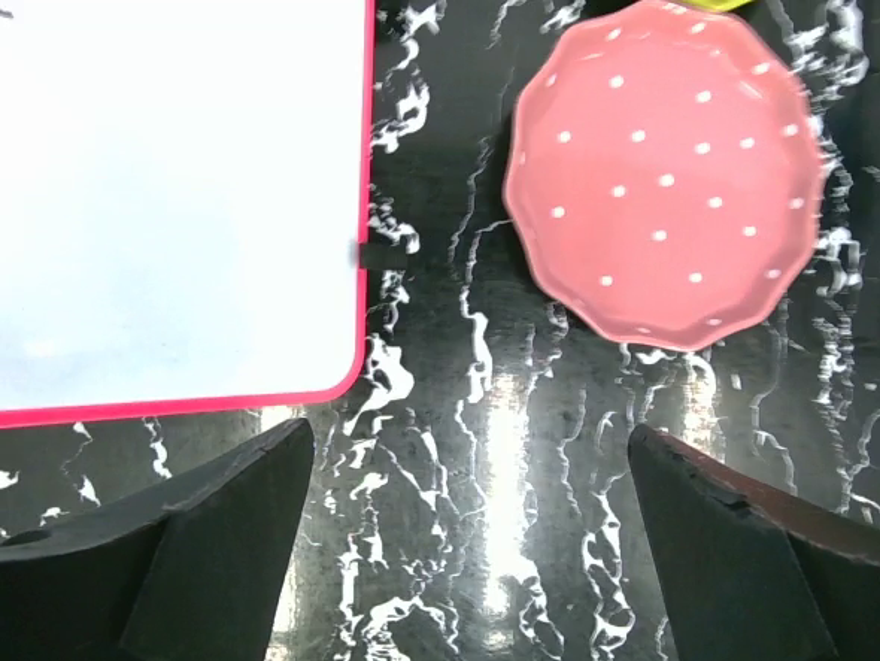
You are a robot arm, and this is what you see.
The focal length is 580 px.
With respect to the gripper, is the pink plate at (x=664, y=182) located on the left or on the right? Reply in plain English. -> It's right for the pink plate.
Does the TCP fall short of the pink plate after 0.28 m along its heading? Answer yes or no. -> No
